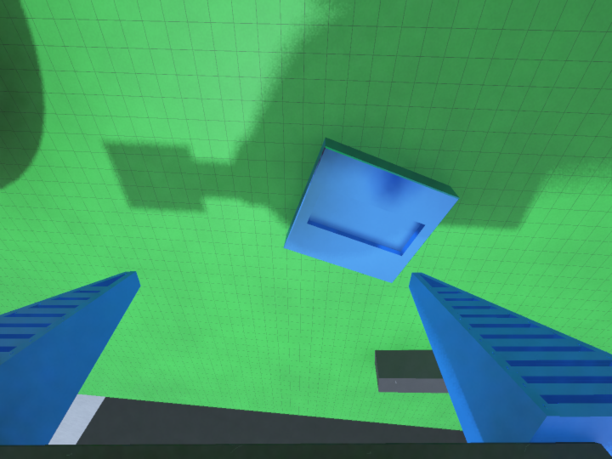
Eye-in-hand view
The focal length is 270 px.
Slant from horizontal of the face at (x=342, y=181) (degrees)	0°
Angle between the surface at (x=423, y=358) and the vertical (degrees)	0°
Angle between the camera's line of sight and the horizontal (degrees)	55°
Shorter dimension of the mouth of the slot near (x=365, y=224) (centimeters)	2.1 centimetres
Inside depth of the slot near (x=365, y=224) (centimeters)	0.3 centimetres
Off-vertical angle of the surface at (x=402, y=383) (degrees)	90°
